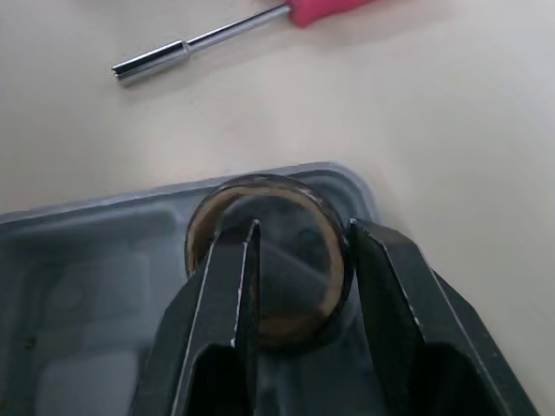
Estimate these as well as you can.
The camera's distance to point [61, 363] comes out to 94mm.
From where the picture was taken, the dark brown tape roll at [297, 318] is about 88mm away.
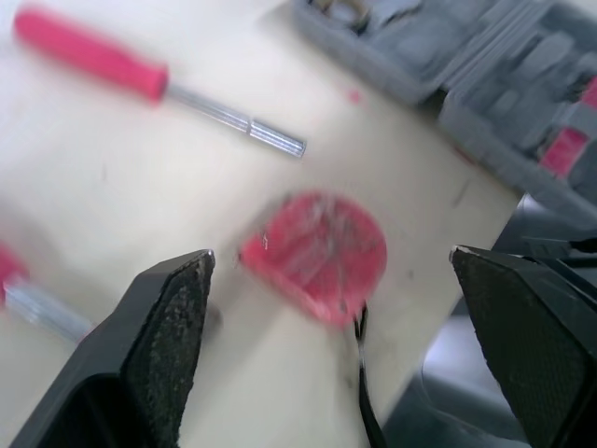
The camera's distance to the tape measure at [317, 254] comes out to 160mm.
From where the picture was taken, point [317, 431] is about 137mm away.
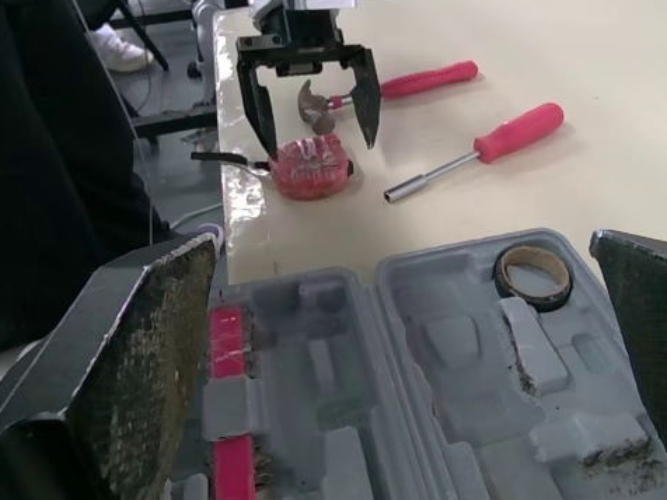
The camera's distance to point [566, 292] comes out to 290mm.
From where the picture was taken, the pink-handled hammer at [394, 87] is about 479mm away.
